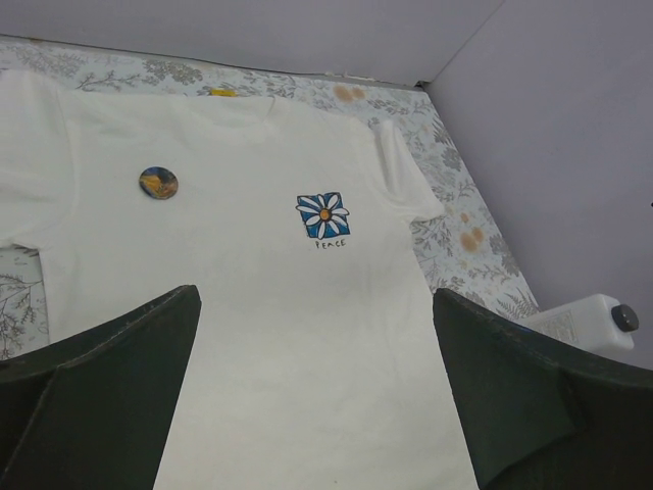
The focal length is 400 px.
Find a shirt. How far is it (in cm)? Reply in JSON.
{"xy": [316, 388], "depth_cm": 46.2}
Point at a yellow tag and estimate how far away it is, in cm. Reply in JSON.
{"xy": [222, 92], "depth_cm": 59.7}
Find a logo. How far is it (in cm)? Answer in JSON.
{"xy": [322, 211], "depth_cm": 58.5}
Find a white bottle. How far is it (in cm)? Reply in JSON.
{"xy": [595, 324], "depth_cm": 53.8}
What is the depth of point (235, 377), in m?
0.424
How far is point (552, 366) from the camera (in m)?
0.077
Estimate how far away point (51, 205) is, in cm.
41.1
